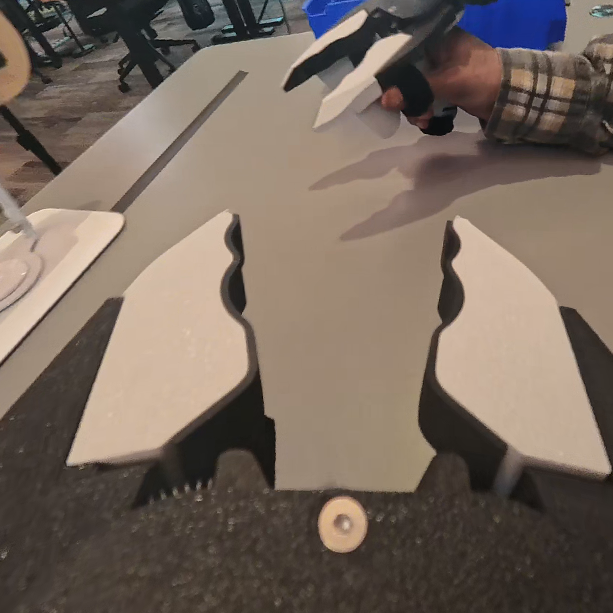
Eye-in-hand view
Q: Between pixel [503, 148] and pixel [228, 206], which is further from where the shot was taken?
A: pixel [228, 206]
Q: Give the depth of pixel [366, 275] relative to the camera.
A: 311 millimetres
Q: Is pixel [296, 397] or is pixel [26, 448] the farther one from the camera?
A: pixel [296, 397]
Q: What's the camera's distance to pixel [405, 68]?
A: 257 millimetres
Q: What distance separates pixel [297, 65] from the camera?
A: 312 millimetres
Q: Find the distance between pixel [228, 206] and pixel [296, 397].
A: 230 millimetres
